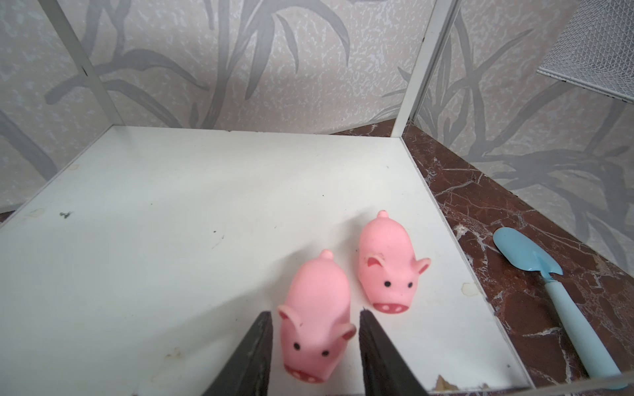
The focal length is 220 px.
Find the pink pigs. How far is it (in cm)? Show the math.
Location: (317, 309)
Edge pixels: (281, 321), (349, 312)
Size in pixels = sqrt((349 - 281)^2 + (321 - 312)^2) = 69 px
Actual size ≈ 2.9 cm
Distance = focal length * actual size / size in pixels = 220 * 2.9 / 69 = 9.2 cm
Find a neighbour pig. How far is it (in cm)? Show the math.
Location: (387, 271)
Edge pixels: (362, 290), (411, 243)
Size in pixels = sqrt((411 - 362)^2 + (290 - 243)^2) = 68 px
Actual size ≈ 3.6 cm
Distance = focal length * actual size / size in pixels = 220 * 3.6 / 68 = 11.6 cm
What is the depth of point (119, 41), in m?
0.315
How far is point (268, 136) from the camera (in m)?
0.224
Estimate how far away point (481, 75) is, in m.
0.503
